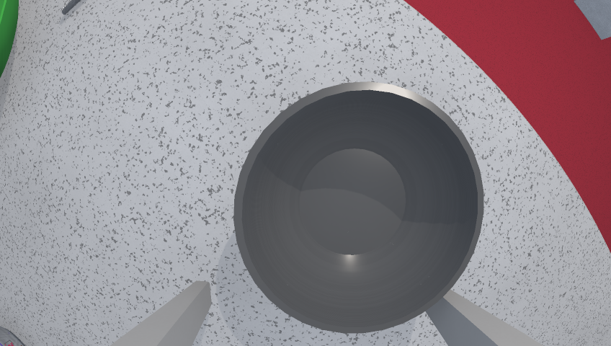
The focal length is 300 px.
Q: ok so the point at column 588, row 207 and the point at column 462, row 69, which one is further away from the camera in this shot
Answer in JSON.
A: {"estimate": "point at column 588, row 207"}
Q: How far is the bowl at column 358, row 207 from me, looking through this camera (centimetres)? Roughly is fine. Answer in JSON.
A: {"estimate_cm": 13}
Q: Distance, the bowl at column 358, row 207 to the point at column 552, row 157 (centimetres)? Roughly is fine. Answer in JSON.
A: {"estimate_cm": 13}
